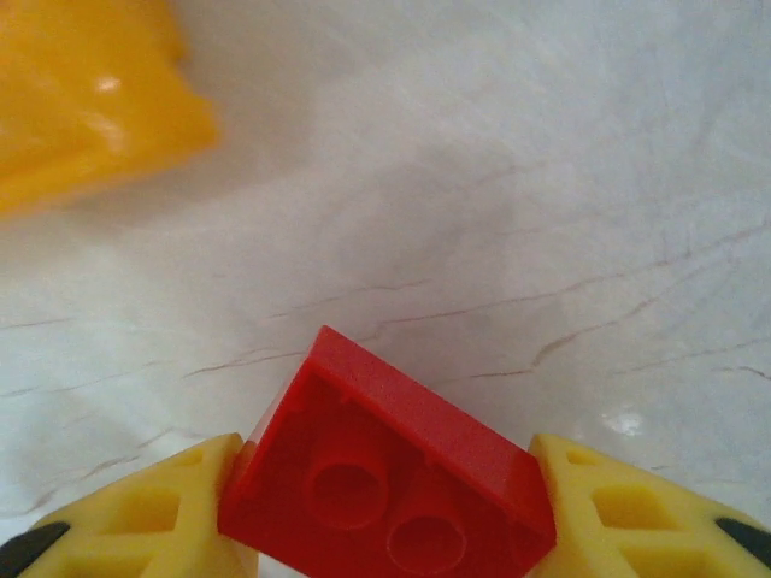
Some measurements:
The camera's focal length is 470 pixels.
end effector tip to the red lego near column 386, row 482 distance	1 in
